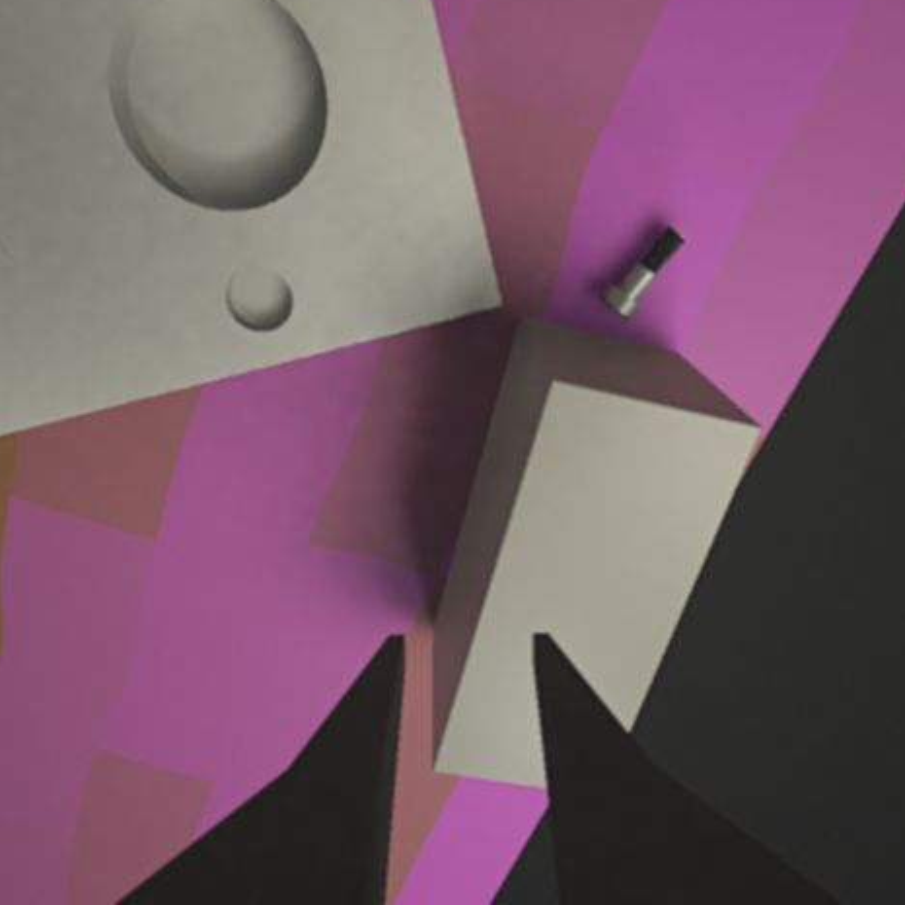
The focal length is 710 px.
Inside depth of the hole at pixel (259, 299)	0.4 cm
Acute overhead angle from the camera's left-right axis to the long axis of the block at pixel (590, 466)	77°
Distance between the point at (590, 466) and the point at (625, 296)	5.0 cm
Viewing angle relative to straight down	24°
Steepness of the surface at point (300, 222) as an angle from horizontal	0°
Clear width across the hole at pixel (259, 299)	1.5 cm
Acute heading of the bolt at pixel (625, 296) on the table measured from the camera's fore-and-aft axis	40°
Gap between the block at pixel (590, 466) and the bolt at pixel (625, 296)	0.6 cm
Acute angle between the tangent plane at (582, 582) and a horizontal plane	0°
